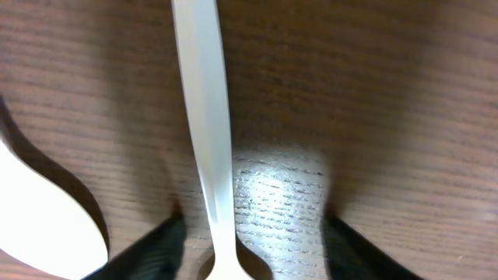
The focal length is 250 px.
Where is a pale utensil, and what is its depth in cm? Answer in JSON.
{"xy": [196, 12], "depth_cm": 6.1}
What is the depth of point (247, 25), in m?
0.063
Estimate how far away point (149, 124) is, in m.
0.075
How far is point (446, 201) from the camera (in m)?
0.090
